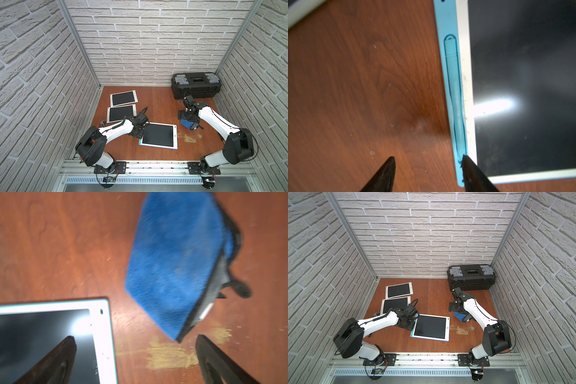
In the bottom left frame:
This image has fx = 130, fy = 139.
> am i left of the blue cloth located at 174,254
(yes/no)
yes
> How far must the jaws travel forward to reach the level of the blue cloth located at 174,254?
7.9 centimetres
